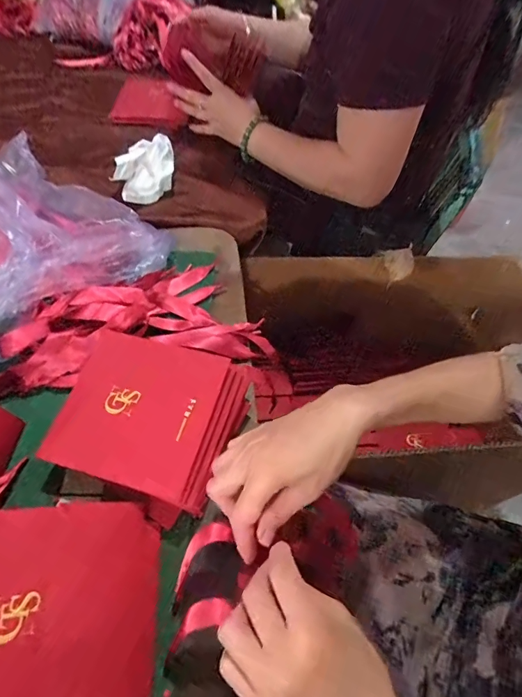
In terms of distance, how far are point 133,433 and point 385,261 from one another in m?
0.50

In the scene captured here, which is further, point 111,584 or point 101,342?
point 101,342

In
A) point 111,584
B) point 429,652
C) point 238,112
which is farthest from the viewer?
point 238,112

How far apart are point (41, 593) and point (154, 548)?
0.286ft

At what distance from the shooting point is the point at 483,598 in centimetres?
41.8

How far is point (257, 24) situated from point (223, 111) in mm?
304

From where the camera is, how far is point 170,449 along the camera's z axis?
356mm

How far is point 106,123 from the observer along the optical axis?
0.73 m

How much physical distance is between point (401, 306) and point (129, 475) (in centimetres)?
59.8

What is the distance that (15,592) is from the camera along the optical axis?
0.906 feet

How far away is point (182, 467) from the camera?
353 millimetres

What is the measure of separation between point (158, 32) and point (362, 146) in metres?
0.63

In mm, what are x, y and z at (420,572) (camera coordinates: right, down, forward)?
(178, 249, 439)

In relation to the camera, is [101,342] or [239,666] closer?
[239,666]

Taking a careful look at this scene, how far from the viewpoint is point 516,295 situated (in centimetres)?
73.4

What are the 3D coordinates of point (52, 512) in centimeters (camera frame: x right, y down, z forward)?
(-16.4, 12.9, 31.1)

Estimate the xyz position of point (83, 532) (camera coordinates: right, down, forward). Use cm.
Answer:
(-14.3, 14.8, 31.7)

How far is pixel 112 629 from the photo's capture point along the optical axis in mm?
297

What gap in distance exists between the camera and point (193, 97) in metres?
0.69

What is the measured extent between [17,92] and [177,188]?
43.9 cm

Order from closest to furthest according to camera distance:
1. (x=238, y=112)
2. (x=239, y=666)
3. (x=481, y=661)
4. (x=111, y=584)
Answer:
1. (x=239, y=666)
2. (x=111, y=584)
3. (x=481, y=661)
4. (x=238, y=112)

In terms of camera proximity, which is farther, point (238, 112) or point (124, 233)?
point (238, 112)

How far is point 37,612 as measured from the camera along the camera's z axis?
27.7 cm
